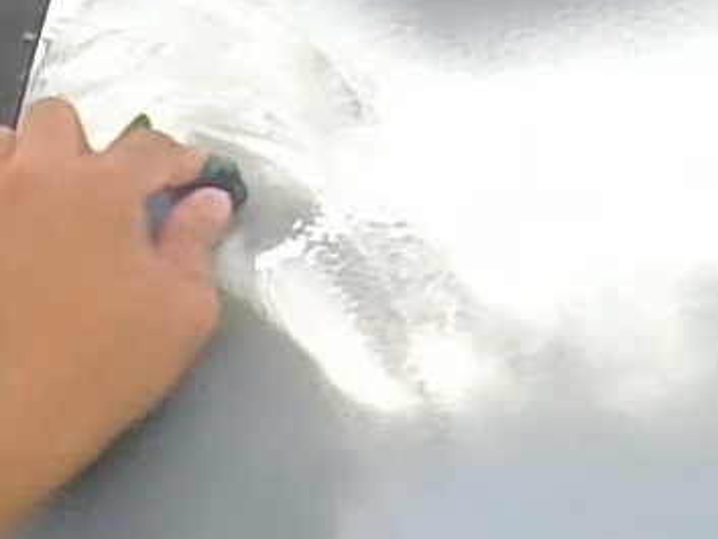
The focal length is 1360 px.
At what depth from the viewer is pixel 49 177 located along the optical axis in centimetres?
43.3

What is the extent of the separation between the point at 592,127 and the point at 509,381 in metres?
0.118

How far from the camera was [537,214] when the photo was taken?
1.570 ft

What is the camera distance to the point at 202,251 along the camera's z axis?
0.472 m

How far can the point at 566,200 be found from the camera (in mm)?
481

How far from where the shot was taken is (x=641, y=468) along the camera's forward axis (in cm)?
40.1

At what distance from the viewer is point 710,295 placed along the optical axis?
441mm

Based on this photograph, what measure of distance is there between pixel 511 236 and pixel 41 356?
16.8 cm

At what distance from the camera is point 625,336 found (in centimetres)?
43.4

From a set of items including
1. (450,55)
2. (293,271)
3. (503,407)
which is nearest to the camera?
(503,407)

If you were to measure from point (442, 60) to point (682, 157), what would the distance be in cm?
11.0

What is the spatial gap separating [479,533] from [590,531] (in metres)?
0.032

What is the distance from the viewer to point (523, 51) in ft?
1.769

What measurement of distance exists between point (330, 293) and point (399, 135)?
0.260 ft

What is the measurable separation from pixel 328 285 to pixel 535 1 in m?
0.162

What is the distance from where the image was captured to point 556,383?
428mm

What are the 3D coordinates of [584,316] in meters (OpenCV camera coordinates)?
(0.071, 0.015, 0.443)

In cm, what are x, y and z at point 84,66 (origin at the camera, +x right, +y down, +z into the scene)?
(-12.8, -9.5, 62.1)

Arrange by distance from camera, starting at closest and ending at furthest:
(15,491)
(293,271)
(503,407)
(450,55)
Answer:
1. (15,491)
2. (503,407)
3. (293,271)
4. (450,55)

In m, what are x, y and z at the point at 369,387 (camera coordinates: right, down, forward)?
(0.003, 0.038, 0.445)

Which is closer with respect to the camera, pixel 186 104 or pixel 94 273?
pixel 94 273

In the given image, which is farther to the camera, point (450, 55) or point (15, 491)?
point (450, 55)

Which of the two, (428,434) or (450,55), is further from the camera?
(450,55)
